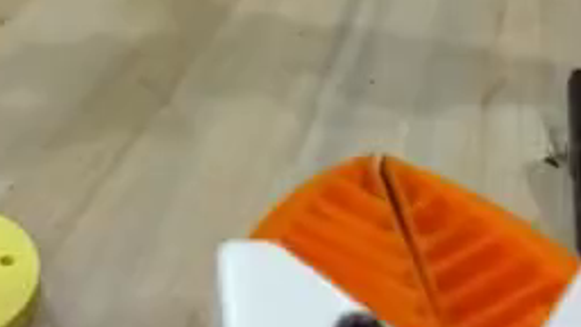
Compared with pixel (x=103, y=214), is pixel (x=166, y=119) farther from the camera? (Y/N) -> Y
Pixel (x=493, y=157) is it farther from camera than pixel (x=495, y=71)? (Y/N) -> N
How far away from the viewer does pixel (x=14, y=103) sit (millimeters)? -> Looks like 487 mm.
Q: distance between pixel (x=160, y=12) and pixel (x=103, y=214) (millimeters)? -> They're about 230 mm apart.
